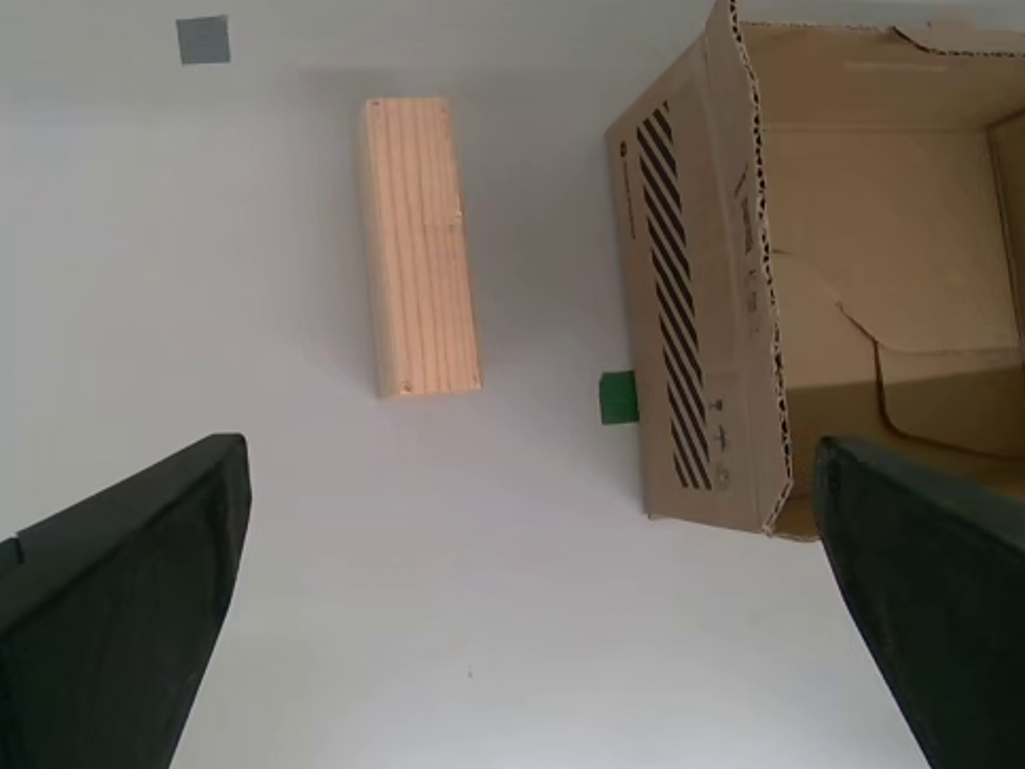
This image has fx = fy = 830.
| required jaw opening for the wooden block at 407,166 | 40 millimetres |
